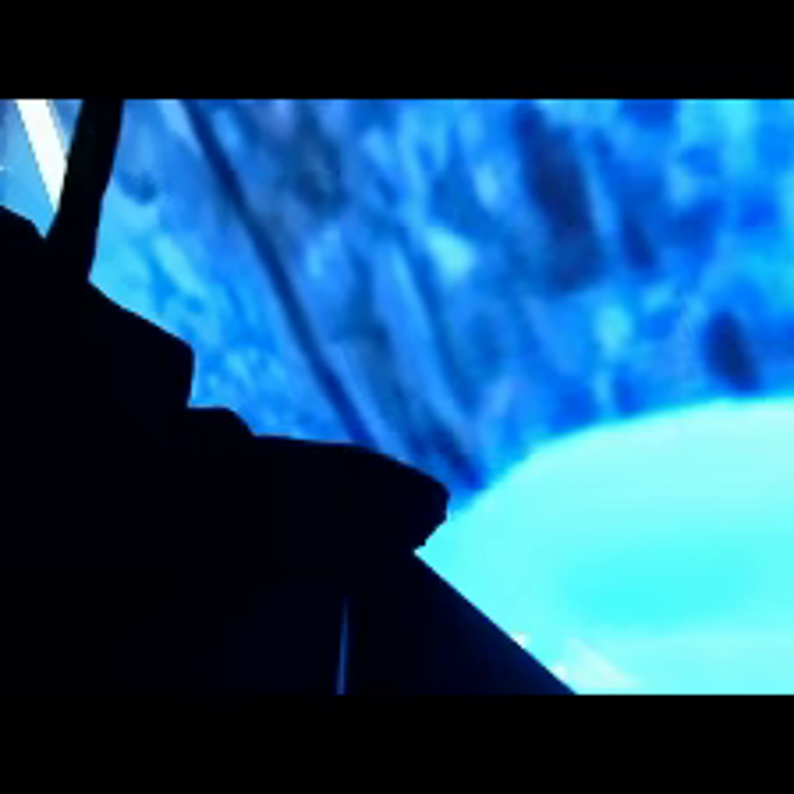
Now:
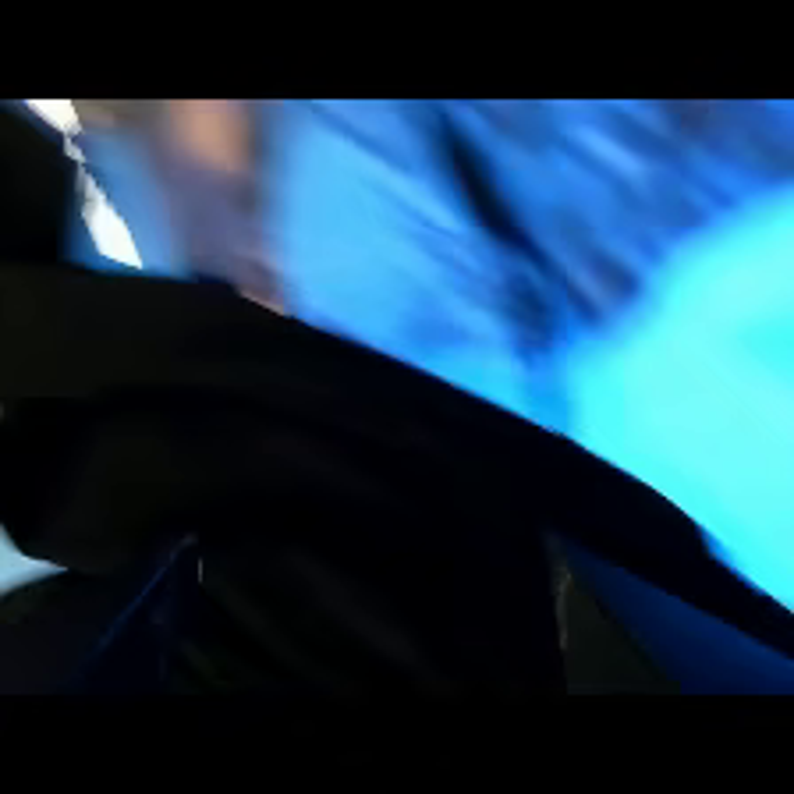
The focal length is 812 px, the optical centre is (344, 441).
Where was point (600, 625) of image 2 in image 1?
on the gripper
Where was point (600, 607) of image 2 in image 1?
on the gripper
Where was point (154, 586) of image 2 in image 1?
on the gripper
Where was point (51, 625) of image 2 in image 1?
on the gripper
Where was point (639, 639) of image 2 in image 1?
on the gripper
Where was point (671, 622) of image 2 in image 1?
on the gripper
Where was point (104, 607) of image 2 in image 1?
on the gripper
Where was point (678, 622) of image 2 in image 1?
on the gripper
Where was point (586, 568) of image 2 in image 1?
on the gripper
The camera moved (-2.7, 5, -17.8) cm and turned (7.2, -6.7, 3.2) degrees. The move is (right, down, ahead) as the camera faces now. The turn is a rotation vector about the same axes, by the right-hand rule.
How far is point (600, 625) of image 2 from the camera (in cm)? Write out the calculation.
Match in image 1: it moves with the camera, so can't triangulate
Estimated depth ~ 13.8 cm
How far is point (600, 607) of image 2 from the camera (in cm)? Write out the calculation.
Match in image 1: it moves with the camera, so can't triangulate
Estimated depth ~ 13.7 cm
